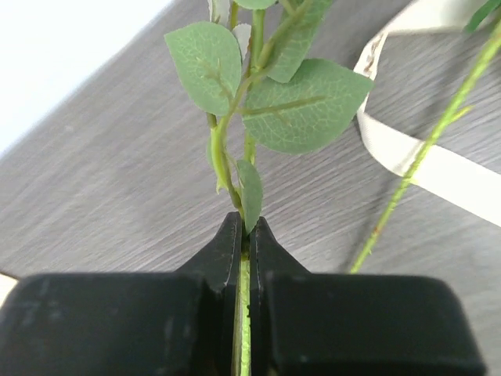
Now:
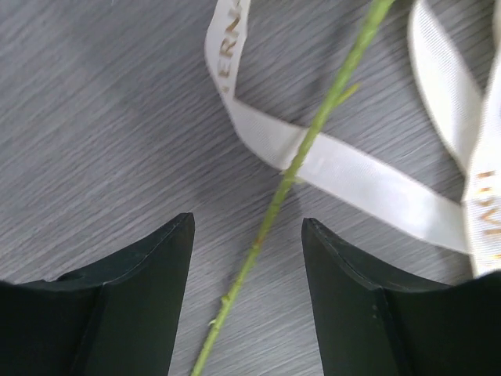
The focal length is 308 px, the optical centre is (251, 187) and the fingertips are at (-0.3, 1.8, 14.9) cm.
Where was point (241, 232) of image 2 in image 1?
[360, 225]
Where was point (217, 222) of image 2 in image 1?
[340, 216]
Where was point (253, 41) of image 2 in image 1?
[381, 76]
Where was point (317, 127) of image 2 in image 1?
[432, 140]
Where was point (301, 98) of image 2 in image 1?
[419, 118]
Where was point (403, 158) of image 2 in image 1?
out of view
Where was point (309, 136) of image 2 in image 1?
[425, 147]
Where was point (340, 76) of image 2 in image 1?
[453, 101]
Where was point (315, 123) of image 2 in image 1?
[431, 137]
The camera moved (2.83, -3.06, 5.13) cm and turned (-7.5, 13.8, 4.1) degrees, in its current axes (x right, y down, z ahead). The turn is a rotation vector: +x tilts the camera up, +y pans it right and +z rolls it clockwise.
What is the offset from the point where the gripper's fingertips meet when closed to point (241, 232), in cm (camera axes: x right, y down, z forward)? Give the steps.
Same point in image 1: (360, 225)
Lens distortion: small
With the camera's turn undone = (360, 225) rotated by (7.5, -13.8, -4.1) degrees = (282, 179)
Parallax in y = 179 - 232 = -53 px
Pixels from centre = 179 - 187 = -8 px
Depth = (focal length * move down - pixels from centre * move ahead) / parallax = (308 * (-3.06) - (-8) * 5.13) / (-53) = (-942.48 - (-41.04)) / (-53) = -901.44 / (-53) = 17.0 cm
Right of the camera = (x - centre x) * depth / focal length = (241 - 251) * 17.0 / 308 = -0.6 cm
Down from the camera = (y - centre y) * depth / focal length = (232 - 187) * 17.0 / 308 = 2.5 cm
Offset = (right, down, depth) - fingertips = (-0.6, 2.5, 17.0) - (-0.3, 1.8, 14.9) = (-0.3, 0.7, 2.1) cm
Between the fingers? no
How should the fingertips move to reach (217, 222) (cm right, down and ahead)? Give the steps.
Same point in image 1: (340, 216)
Lens distortion: small
With the camera's turn undone = (340, 216) rotated by (7.5, -13.8, -4.1) degrees = (264, 172)
Parallax in y = 172 - 222 = -50 px
Pixels from centre = 172 - 187 = -15 px
Depth = (focal length * move down - pixels from centre * move ahead) / parallax = (308 * (-3.06) - (-15) * 5.13) / (-50) = (-942.48 - (-76.95)) / (-50) = -865.53 / (-50) = 17.3 cm
Right of the camera = (x - centre x) * depth / focal length = (217 - 251) * 17.3 / 308 = -1.9 cm
Down from the camera = (y - centre y) * depth / focal length = (222 - 187) * 17.3 / 308 = 2.0 cm
Offset = (right, down, depth) - fingertips = (-1.9, 2.0, 17.3) - (-0.3, 1.8, 14.9) = (-1.6, 0.2, 2.4) cm
Between the fingers? no
